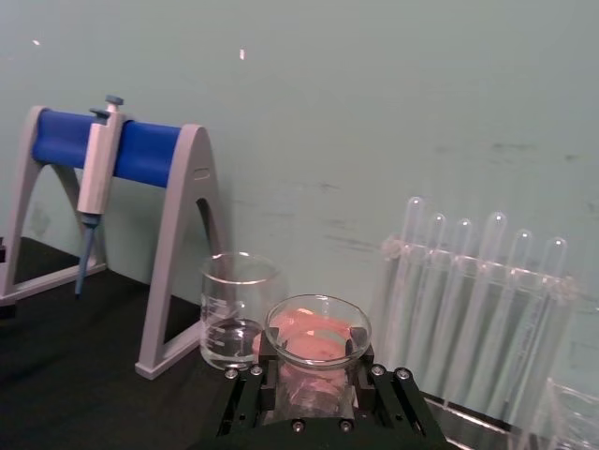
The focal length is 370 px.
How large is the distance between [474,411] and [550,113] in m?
0.31

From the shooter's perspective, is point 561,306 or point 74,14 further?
point 74,14

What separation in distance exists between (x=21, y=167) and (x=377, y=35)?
0.49 m

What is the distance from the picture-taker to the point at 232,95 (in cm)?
46.4

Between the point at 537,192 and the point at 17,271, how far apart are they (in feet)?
2.48

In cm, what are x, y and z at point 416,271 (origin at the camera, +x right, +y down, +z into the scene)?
(12.7, 4.9, 39.3)

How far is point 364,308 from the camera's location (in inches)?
17.40

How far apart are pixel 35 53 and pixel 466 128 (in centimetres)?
69.7

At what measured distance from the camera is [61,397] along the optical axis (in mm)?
363

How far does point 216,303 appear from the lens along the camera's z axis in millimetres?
407

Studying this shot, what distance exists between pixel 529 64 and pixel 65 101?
0.67 metres

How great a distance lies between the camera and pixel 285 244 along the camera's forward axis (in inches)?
18.70

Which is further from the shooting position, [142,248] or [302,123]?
[142,248]

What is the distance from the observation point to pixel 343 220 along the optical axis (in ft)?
1.41

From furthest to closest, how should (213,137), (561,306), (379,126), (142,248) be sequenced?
(142,248)
(213,137)
(379,126)
(561,306)

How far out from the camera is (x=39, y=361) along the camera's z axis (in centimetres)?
40.9

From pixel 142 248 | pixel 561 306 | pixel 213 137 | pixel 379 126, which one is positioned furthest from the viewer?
pixel 142 248

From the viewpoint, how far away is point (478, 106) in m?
0.34

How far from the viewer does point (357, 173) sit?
16.14 inches

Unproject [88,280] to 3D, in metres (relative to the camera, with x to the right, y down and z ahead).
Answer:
(-0.344, 0.091, 0.603)

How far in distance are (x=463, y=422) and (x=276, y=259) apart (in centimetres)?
27.9

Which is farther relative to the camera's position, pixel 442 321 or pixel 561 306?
pixel 442 321

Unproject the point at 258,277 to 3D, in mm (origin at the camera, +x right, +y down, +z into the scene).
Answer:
(-48, 64, 457)
